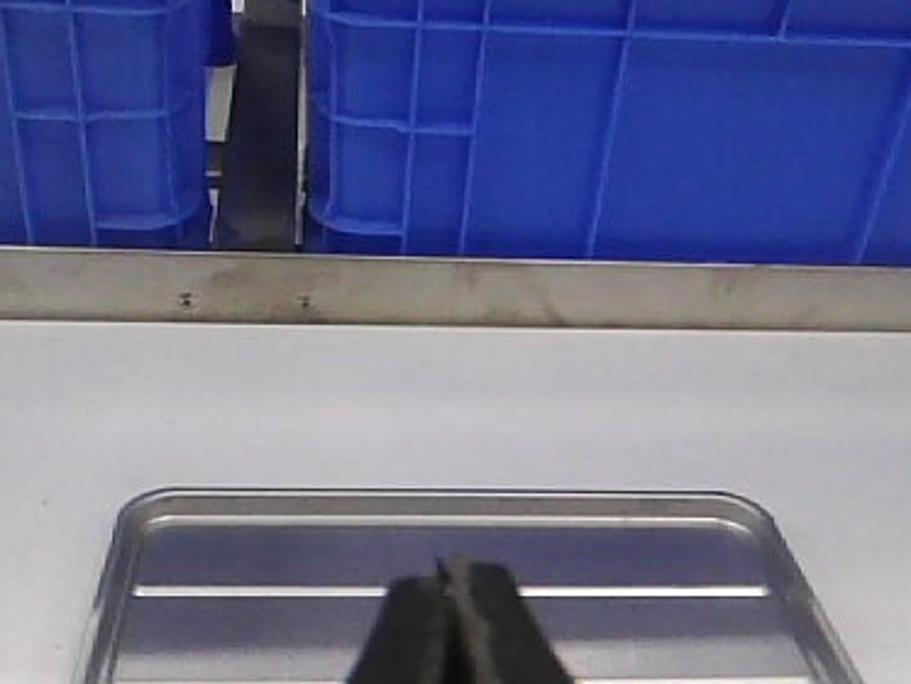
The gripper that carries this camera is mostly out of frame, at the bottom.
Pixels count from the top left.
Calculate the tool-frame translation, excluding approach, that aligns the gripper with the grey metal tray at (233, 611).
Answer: left: 2.7 inches, then down: 6.0 inches
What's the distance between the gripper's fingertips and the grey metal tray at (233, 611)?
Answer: 11.4 inches
